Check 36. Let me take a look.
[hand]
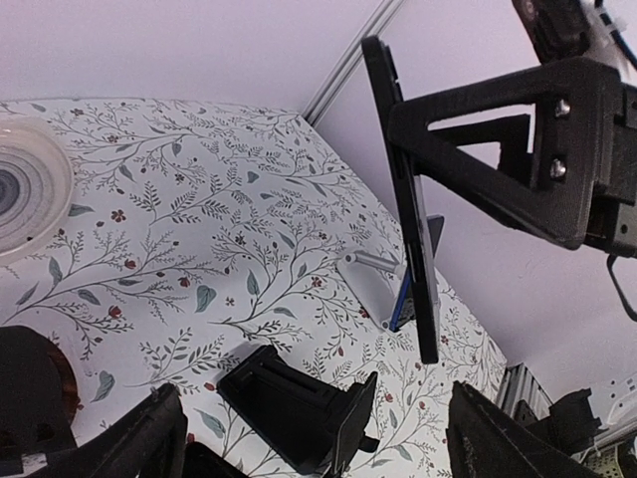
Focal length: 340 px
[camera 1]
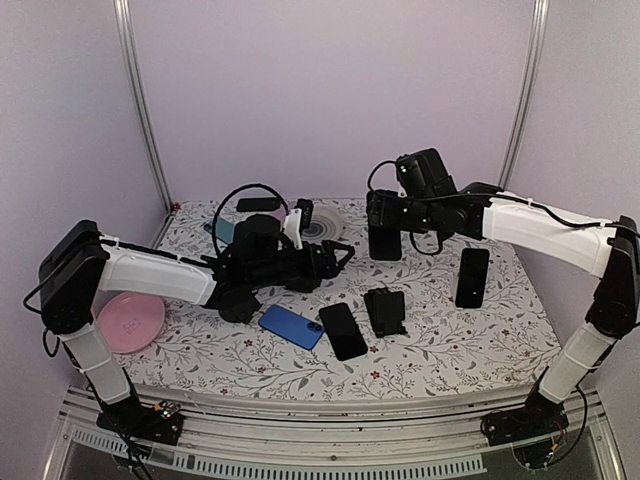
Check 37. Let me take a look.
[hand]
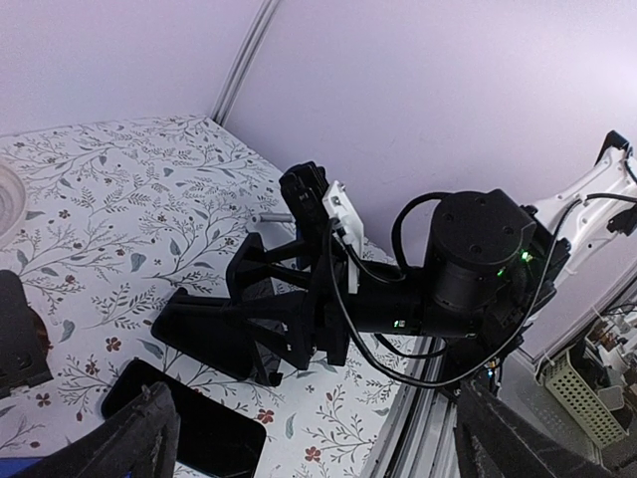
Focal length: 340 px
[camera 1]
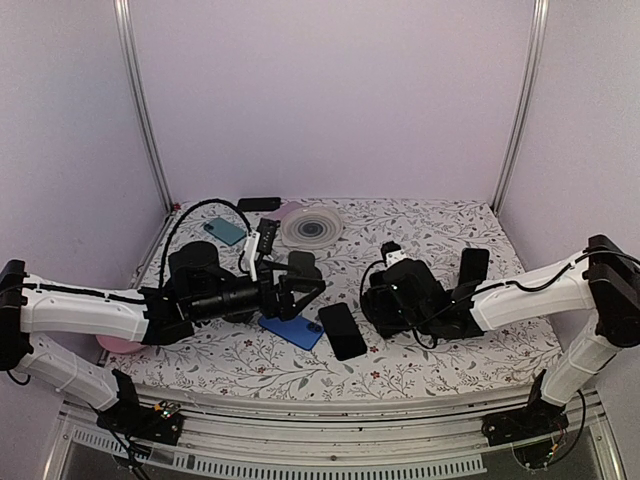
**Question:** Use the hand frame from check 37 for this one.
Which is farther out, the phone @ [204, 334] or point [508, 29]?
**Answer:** Point [508, 29].

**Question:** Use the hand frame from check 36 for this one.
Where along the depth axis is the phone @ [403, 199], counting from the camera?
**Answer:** Approximately 12.5 centimetres.

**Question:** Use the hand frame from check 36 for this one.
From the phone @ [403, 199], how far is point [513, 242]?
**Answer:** Approximately 56.1 centimetres.

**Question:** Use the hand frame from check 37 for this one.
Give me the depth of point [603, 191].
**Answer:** Approximately 25.2 centimetres.

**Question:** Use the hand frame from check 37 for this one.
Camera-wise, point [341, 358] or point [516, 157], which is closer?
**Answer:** Point [341, 358].

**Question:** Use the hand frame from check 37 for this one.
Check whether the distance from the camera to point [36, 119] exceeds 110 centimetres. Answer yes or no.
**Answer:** No.

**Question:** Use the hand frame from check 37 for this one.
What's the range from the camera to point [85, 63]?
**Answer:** Approximately 44.6 centimetres.

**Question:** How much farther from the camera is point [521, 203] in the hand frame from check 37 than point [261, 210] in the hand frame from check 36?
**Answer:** 14.8 centimetres.

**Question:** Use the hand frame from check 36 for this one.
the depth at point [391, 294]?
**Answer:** Approximately 47.9 centimetres.

